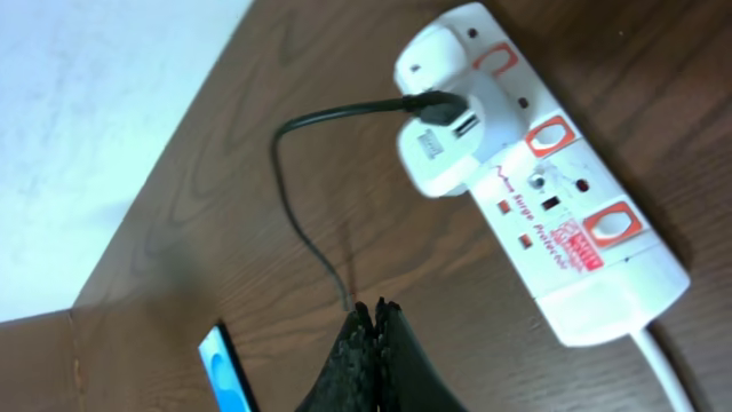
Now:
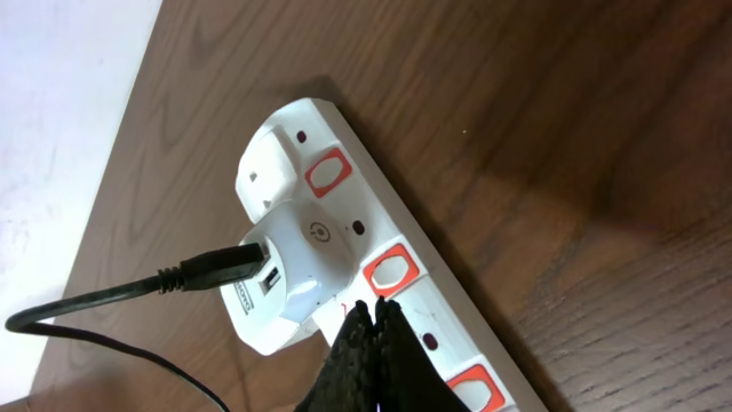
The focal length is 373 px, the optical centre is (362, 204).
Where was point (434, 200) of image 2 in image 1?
[582, 90]
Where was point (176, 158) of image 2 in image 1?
[297, 70]
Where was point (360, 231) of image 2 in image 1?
[524, 106]
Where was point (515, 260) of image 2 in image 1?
[653, 132]
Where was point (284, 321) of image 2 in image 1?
[471, 160]
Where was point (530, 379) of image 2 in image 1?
[653, 223]
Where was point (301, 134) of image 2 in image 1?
[472, 31]
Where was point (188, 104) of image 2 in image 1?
[318, 21]
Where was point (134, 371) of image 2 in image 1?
[215, 269]
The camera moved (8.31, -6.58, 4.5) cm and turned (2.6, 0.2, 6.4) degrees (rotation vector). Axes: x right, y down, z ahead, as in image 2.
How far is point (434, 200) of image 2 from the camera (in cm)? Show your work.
Same point in image 1: (582, 90)
Lens distortion: small
Without the rotation = (582, 90) rotated by (-2.6, -0.2, -6.4) degrees = (564, 85)
Shift in x = 564 − 434 = 130 px
Pixels from centre = 564 − 362 = 202 px
Depth = (focal length × move right − pixels from centre × move ahead) ÷ shift = (373 × 8.31 − 202 × 4.5) ÷ 130 = (3099.63 − 909) ÷ 130 = 2190.63 ÷ 130 = 16.9 cm
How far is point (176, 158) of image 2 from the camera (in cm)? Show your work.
Same point in image 1: (297, 70)
Lens distortion: small
Without the rotation = (297, 70) rotated by (-2.6, -0.2, -6.4) degrees = (283, 97)
Shift in x = 283 − 176 = 107 px
Pixels from centre = 283 − 362 = -79 px
Depth = (focal length × move right − pixels from centre × move ahead) ÷ shift = (373 × 8.31 − (-79) × 4.5) ÷ 107 = (3099.63 − (-355.5)) ÷ 107 = 3455.13 ÷ 107 = 32.3 cm
